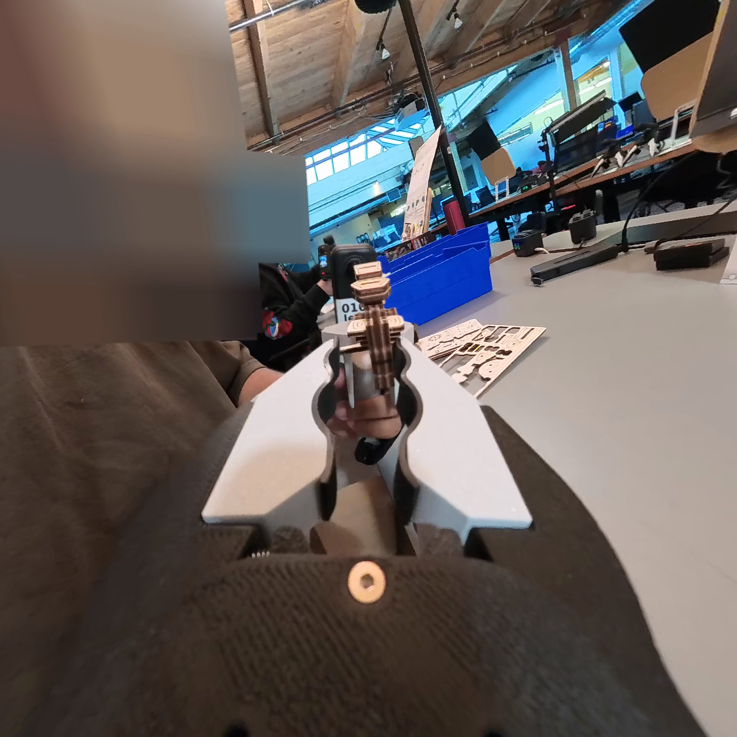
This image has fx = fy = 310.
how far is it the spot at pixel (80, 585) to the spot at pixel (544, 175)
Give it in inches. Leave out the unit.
118.5
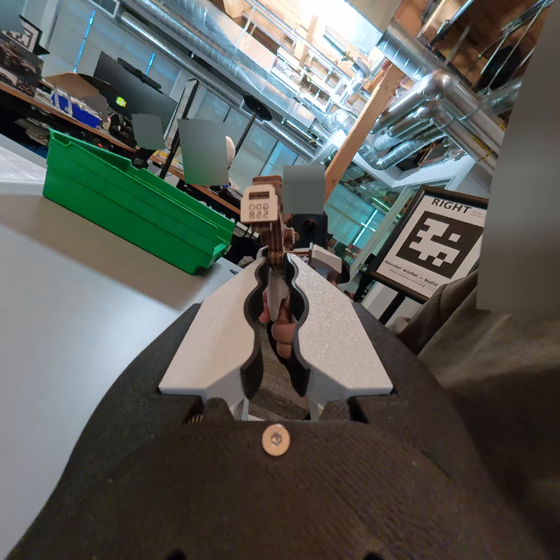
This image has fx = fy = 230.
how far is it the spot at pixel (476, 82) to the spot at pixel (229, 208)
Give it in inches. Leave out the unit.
115.0
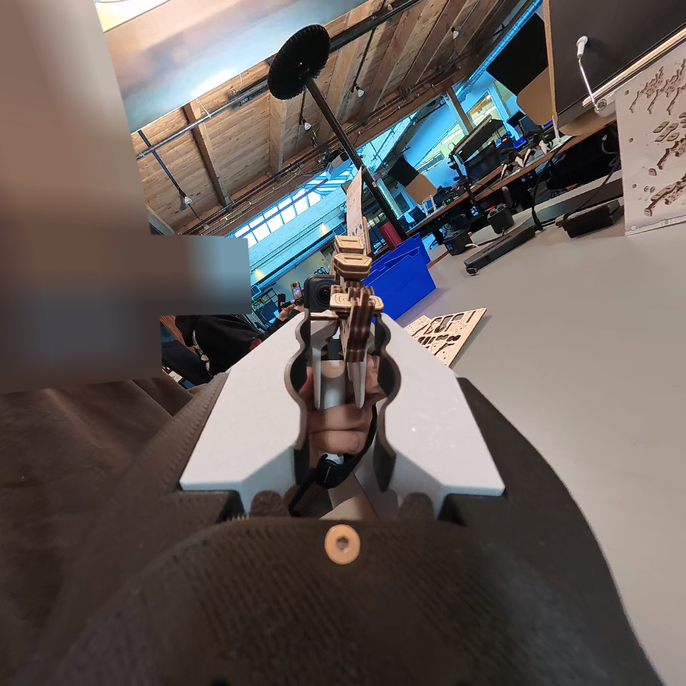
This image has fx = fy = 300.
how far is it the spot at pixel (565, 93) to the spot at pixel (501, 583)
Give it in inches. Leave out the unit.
23.0
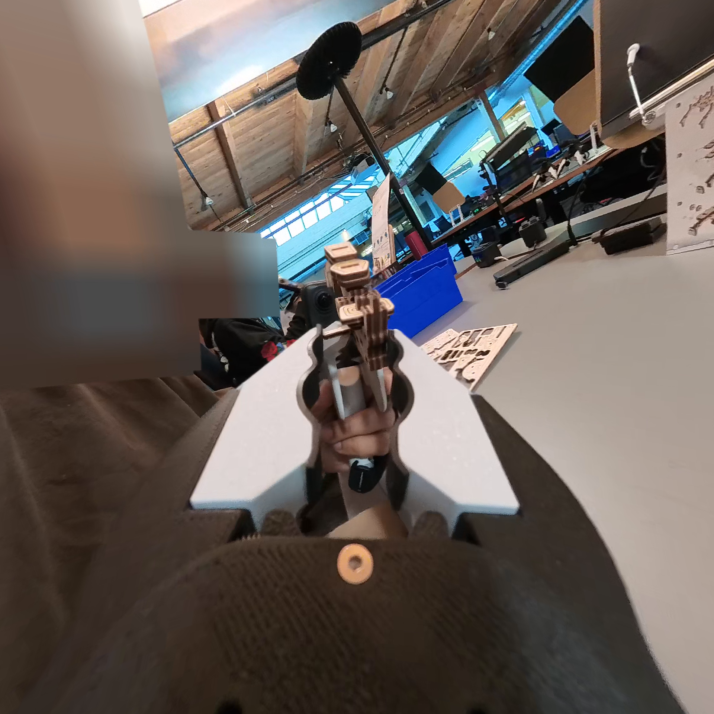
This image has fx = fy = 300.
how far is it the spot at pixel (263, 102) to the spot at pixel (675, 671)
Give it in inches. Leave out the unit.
186.5
